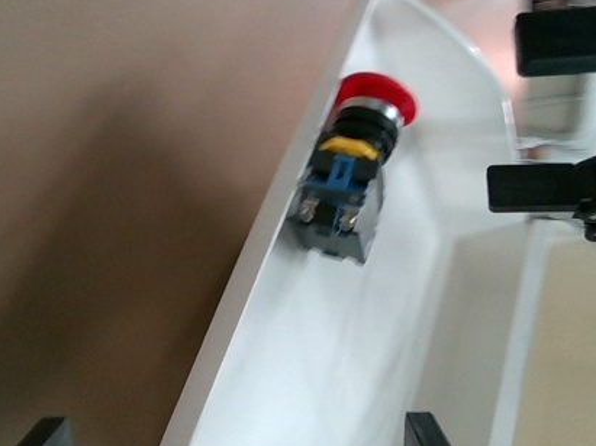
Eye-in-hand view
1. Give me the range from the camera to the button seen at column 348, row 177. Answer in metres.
0.254 metres.
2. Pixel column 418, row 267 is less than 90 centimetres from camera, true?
Yes.
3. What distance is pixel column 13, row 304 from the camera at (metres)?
0.290 metres.
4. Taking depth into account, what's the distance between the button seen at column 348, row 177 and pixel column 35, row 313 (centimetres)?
18.7 centimetres.
